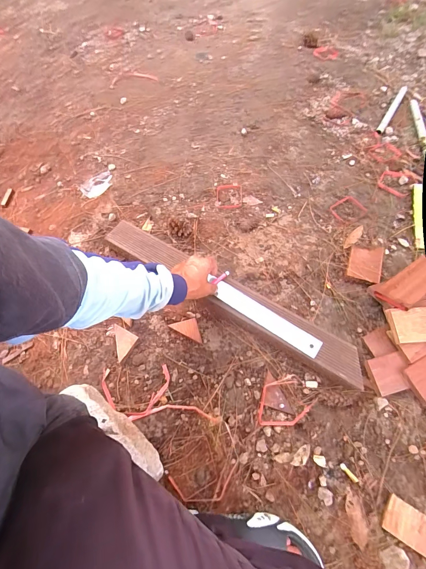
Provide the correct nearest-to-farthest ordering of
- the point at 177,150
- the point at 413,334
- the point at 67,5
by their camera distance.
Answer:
the point at 413,334 → the point at 177,150 → the point at 67,5

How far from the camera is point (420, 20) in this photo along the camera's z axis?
118.7cm

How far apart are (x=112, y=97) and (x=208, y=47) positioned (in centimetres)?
46.5

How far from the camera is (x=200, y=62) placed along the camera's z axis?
114.5 centimetres

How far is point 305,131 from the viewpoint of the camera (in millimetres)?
922

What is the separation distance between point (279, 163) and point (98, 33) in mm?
1167

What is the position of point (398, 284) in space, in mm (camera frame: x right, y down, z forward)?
(369, 0, 587)

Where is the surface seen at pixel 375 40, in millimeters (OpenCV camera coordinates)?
(625, -934, 1130)

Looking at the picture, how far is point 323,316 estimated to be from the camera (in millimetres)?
622

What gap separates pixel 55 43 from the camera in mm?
1285

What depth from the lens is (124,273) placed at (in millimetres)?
389

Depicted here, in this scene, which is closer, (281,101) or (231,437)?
(231,437)

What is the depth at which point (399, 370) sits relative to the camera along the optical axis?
0.538 meters

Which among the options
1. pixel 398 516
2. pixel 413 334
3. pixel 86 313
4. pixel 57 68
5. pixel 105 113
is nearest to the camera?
pixel 86 313

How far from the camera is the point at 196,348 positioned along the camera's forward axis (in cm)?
59.4

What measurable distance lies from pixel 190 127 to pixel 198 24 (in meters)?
0.725

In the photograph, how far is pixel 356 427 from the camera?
1.717ft

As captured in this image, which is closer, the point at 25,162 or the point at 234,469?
the point at 234,469

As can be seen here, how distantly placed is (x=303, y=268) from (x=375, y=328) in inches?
7.50

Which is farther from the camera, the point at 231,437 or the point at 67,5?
the point at 67,5

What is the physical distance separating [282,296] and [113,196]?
540mm

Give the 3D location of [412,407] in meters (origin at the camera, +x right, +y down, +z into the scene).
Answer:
(0.360, 0.221, 0.530)

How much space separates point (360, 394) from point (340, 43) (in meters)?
1.294
